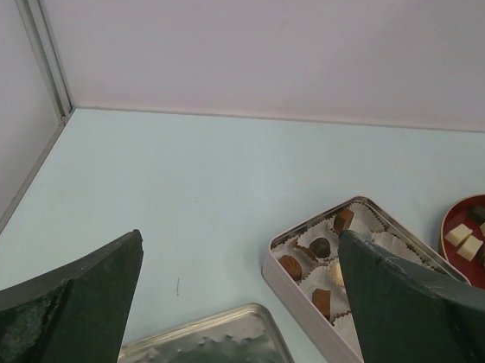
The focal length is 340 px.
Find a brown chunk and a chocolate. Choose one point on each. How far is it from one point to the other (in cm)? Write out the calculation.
Brown chunk: at (342, 220), depth ~ 46.9 cm
Chocolate: at (320, 246), depth ~ 45.6 cm
Offset in the image plane ~ 4.8 cm
Depth offset = 46.9 - 45.6 = 1.3 cm
Distance = sqrt(offset in the image plane**2 + depth offset**2) = sqrt(4.8**2 + 1.3**2) = 5.0 cm
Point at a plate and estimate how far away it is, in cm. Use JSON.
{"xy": [456, 216], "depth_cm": 53.4}
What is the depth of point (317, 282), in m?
0.415
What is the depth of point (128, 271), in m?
0.132
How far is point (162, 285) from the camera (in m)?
0.414
